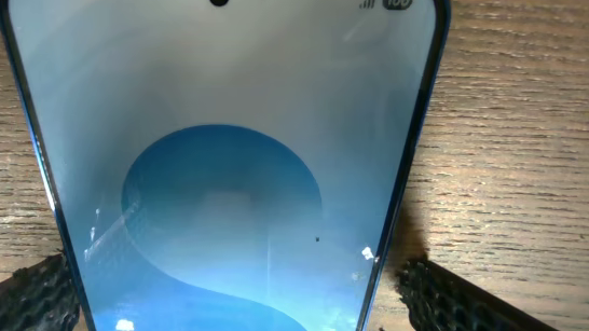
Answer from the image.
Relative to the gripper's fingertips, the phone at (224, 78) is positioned 0 inches to the left, 2 inches up and 0 inches back.
